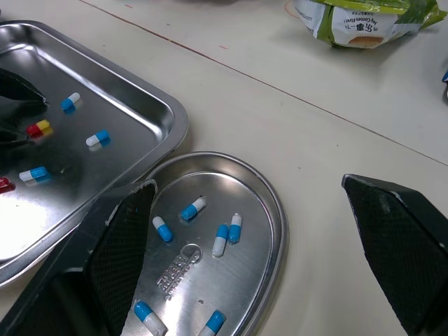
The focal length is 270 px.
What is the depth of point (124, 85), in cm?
26.8
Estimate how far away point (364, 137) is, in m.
0.251
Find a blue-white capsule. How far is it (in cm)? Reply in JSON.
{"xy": [222, 230], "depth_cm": 18.9}
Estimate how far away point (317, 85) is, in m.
0.300
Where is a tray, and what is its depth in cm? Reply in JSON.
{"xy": [235, 283], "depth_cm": 17.1}
